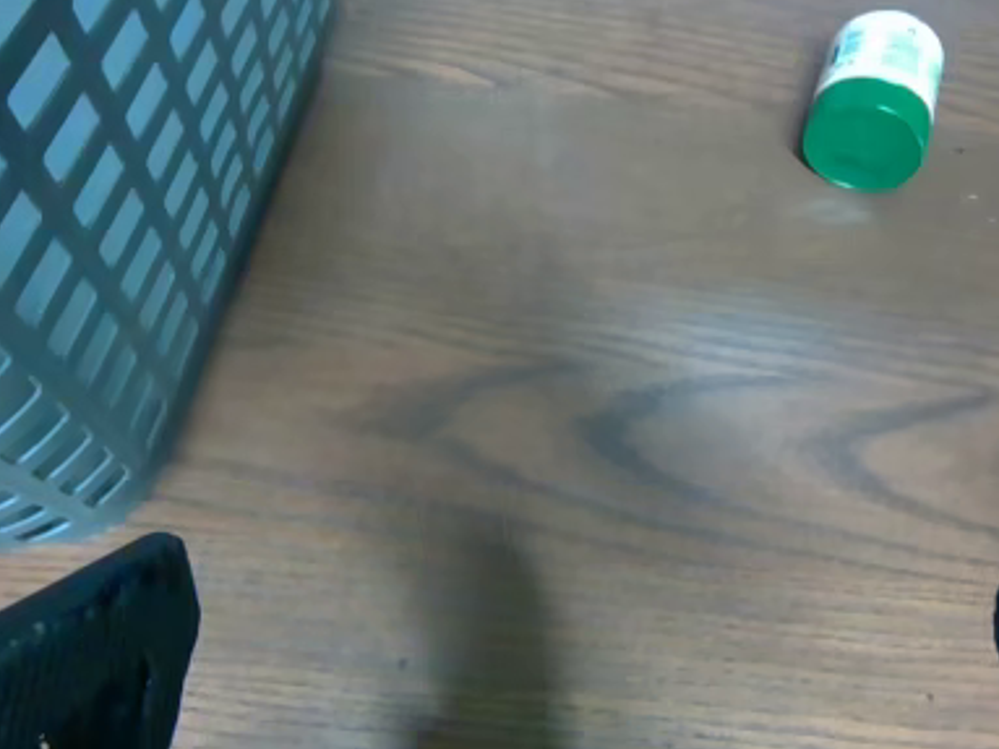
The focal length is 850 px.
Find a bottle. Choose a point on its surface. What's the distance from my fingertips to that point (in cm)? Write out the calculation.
Where the fingertips would meet: at (583, 582), depth: about 9.5 cm
Bottle: at (877, 90), depth: about 45.0 cm
Forward = object depth - fingertip depth = 45.0 - 9.5 = 35.5 cm
Right of the fingertips: about 15.3 cm
Down from the fingertips: about -13.6 cm
Straight-line distance = sqrt(forward^2 + right^2 + down^2) = sqrt(35.5^2 + 15.3^2 + (-13.6)^2) = 41.0 cm
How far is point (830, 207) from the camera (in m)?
0.49
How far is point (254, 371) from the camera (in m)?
0.40
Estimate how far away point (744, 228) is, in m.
0.47
